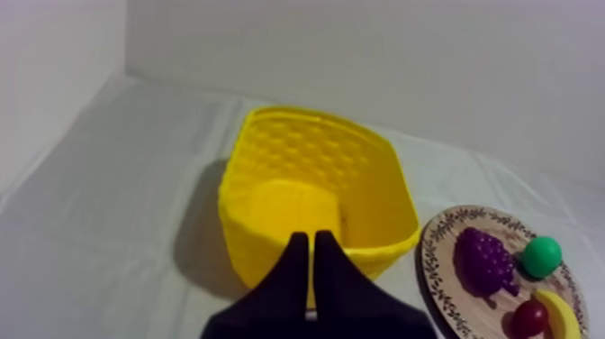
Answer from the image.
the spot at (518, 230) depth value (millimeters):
529
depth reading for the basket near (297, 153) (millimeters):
484
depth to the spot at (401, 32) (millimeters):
612
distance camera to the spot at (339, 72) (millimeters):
660
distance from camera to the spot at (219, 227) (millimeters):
406
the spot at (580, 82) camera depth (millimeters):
636
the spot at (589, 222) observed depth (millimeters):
643
